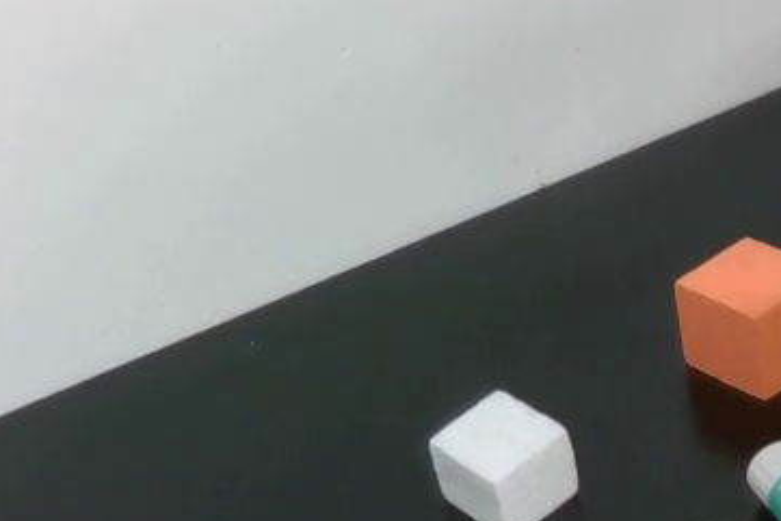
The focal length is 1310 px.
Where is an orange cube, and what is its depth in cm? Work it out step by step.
Pixel: (756, 314)
Opposite edges: (749, 238), (761, 398)
Span in pixels = √((761 - 749)² + (398 - 238)²) = 160 px
Actual span ≈ 6.1 cm
Depth = focal length × actual span / span in pixels = 1310 × 6.1 / 160 = 49.9 cm
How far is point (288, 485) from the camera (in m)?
0.511
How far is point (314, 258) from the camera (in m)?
0.639
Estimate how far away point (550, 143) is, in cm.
66.0
